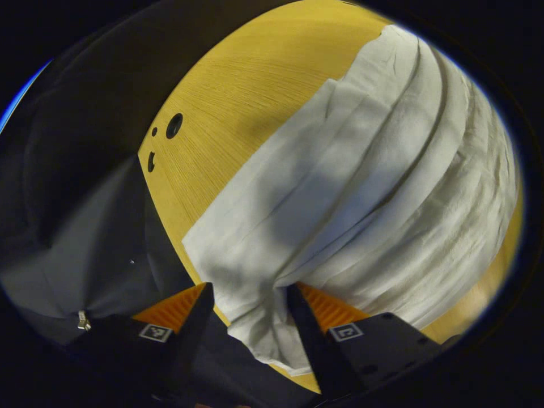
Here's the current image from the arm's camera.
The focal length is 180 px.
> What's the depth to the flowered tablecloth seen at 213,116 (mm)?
not visible
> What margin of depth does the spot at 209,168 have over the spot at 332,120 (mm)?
86 mm
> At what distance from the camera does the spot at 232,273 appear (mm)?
171 mm
